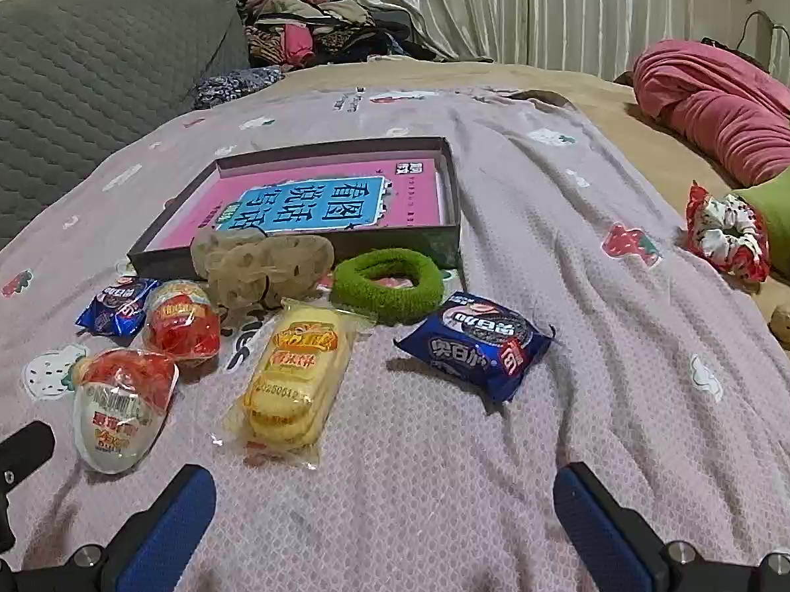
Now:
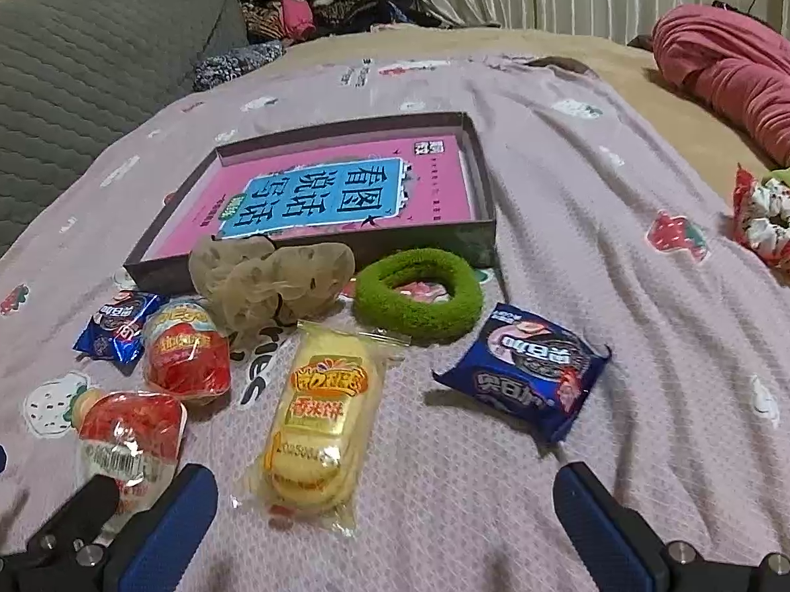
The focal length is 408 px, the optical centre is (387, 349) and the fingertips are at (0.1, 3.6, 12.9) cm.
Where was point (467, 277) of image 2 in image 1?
[430, 270]
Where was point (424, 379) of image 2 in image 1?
[388, 350]
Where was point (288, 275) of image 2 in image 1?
[276, 261]
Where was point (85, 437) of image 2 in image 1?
[86, 382]
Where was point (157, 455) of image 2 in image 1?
[149, 402]
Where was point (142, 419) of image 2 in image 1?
[140, 369]
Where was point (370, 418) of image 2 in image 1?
[338, 376]
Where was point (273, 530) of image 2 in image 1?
[247, 467]
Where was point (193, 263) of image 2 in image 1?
[193, 251]
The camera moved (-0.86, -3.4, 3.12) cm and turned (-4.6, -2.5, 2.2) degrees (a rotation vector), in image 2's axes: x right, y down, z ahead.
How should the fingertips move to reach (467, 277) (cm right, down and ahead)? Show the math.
Match in image 1: (430, 270)
Lens distortion: small
Corrected for the turn = (430, 270) rotated by (4.6, 2.5, -2.2) degrees = (445, 233)
Parallax in y = 233 - 277 = -44 px
Pixels from centre = 233 - 349 = -116 px
Depth = (focal length · move down - pixels from centre · move ahead) / parallax = (408 · (-3.4) - (-116) · 3.12) / (-44) = (-1387.2 - (-361.92)) / (-44) = -1025.28 / (-44) = 23.3 cm
Right of the camera = (x - centre x) · depth / focal length = (467 - 387) · 23.3 / 408 = 4.6 cm
Down from the camera = (y - centre y) · depth / focal length = (277 - 349) · 23.3 / 408 = -4.1 cm
From the fingertips = (right, down, depth) - fingertips = (4.6, -4.1, 23.3) - (0.1, 3.6, 12.9) = (4.5, -7.7, 10.4) cm
If I closed now, would that point be between the fingertips? no
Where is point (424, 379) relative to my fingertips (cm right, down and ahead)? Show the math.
Match in image 1: (388, 350)
Lens distortion: small
Corrected for the turn = (388, 350) rotated by (4.6, 2.5, -2.2) degrees = (405, 317)
Parallax in y = 317 - 379 = -62 px
Pixels from centre = 317 - 349 = -32 px
Depth = (focal length · move down - pixels from centre · move ahead) / parallax = (408 · (-3.4) - (-32) · 3.12) / (-62) = (-1387.2 - (-99.84)) / (-62) = -1287.36 / (-62) = 20.8 cm
Right of the camera = (x - centre x) · depth / focal length = (424 - 387) · 20.8 / 408 = 1.9 cm
Down from the camera = (y - centre y) · depth / focal length = (379 - 349) · 20.8 / 408 = 1.5 cm
From the fingertips = (right, down, depth) - fingertips = (1.9, 1.5, 20.8) - (0.1, 3.6, 12.9) = (1.8, -2.1, 7.9) cm
If I closed now, would that point be between the fingertips? no
